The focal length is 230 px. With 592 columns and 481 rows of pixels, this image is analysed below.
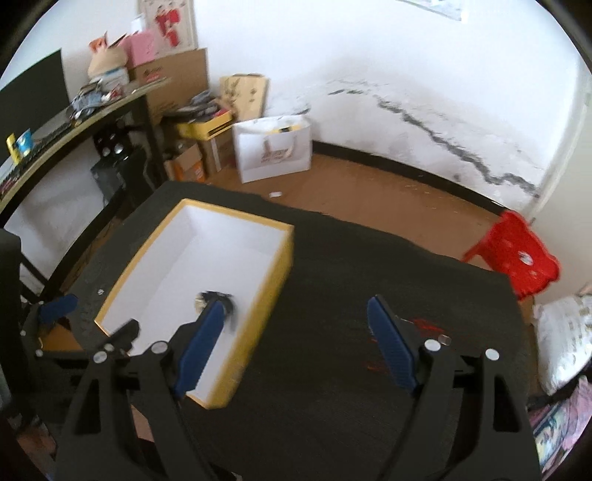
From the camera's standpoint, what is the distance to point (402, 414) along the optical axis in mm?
271

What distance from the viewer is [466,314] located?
38.4 centimetres

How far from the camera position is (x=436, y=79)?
0.909m

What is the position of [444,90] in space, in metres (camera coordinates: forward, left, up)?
(0.933, -0.904, 0.937)

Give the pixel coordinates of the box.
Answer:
[274,289]

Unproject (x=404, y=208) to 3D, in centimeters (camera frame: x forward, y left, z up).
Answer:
(128.6, -66.1, 20.8)

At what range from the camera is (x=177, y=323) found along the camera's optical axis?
0.366 meters

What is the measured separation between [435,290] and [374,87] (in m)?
1.299

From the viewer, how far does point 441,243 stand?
1.128 metres

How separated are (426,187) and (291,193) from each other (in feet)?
3.280

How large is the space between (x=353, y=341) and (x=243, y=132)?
3.880 feet

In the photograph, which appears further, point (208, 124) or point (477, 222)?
point (477, 222)

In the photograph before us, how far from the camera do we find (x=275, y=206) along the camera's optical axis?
0.577 meters

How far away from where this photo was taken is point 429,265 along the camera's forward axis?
18.51 inches

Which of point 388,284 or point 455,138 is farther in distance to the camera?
point 455,138

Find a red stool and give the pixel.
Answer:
(514, 259)

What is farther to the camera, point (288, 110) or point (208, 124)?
point (288, 110)

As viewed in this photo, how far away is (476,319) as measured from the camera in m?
0.373

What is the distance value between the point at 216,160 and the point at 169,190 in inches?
33.84
